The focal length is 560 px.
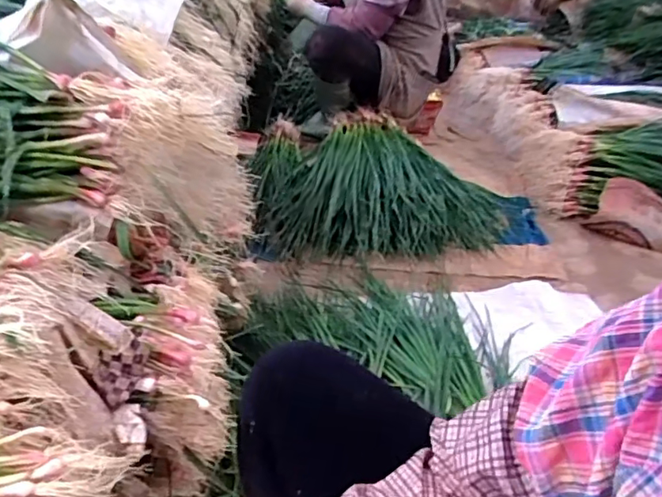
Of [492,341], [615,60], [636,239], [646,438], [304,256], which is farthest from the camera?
[615,60]

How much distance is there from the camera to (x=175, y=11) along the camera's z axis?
94.5cm

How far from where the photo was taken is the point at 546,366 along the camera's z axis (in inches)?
13.63

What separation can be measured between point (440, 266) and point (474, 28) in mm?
1688

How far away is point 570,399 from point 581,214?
4.702 feet

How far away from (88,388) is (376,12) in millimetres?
1368

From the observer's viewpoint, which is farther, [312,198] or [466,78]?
[466,78]

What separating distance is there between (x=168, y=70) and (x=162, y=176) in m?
0.193

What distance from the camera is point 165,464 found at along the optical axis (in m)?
0.695

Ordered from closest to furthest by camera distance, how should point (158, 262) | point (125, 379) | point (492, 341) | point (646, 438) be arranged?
point (646, 438), point (125, 379), point (158, 262), point (492, 341)

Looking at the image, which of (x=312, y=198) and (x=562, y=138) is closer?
(x=312, y=198)

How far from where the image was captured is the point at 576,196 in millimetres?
1597

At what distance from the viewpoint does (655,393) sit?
0.252m

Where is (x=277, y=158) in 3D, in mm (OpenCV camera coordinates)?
(-158, -263, 1657)

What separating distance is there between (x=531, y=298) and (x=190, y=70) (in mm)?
910

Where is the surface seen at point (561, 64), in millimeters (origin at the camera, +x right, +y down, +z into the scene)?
(858, -685, 2104)

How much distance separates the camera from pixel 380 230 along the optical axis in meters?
1.352

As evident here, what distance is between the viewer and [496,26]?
265.5 cm

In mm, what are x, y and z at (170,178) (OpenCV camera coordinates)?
(-194, -84, 681)

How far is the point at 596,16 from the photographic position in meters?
2.476

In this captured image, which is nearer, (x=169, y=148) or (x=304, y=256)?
(x=169, y=148)

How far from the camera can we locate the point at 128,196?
66.3 cm

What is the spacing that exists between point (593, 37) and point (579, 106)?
84.6 cm
